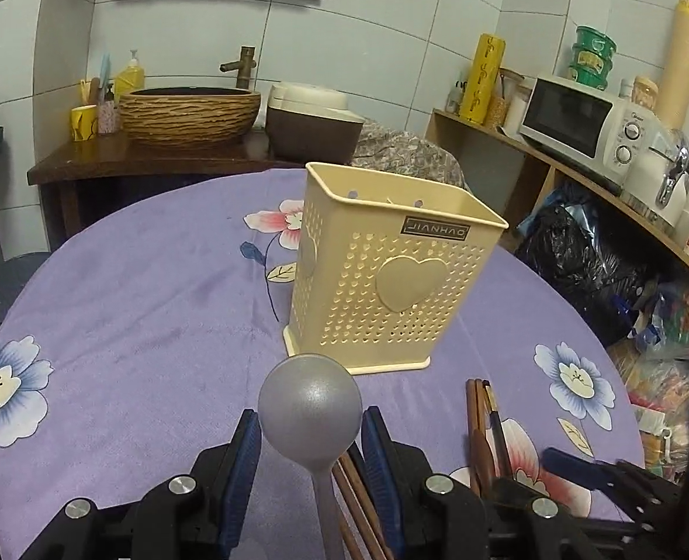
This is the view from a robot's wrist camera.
- camera depth of pixel (193, 294): 32.7 centimeters
- range pixel (421, 305) to pixel (460, 97): 125.7 centimeters
- depth of pixel (254, 97): 79.8 centimeters
- measured depth of pixel (256, 113): 85.4 centimeters
